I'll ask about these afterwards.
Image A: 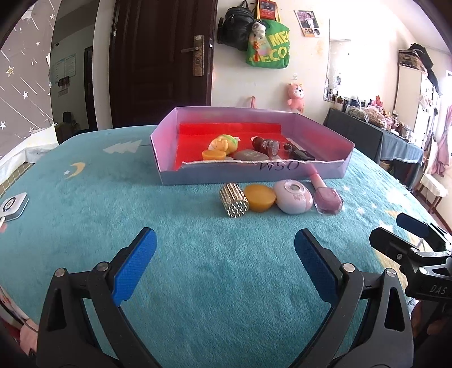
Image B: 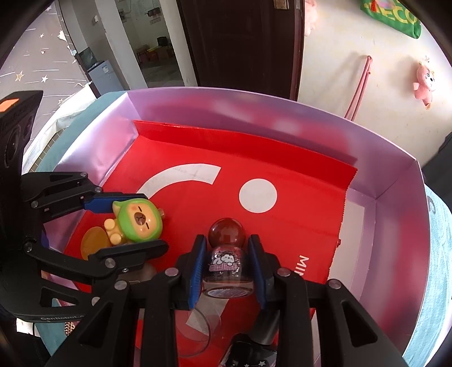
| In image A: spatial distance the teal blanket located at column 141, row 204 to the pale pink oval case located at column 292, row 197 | 17.3 centimeters |
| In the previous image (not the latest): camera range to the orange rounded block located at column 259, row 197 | 18.7 centimeters |
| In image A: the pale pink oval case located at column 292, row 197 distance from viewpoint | 18.0 centimeters |
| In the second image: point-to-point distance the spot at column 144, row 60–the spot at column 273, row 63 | 421.7 centimeters |
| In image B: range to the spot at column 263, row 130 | 13.4 centimeters |
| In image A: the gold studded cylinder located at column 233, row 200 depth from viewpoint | 17.2 centimeters |
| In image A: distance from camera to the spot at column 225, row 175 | 21.8 centimeters |
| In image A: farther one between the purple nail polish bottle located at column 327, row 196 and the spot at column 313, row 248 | The purple nail polish bottle located at column 327, row 196 |
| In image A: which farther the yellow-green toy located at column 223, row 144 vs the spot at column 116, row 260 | The yellow-green toy located at column 223, row 144 |
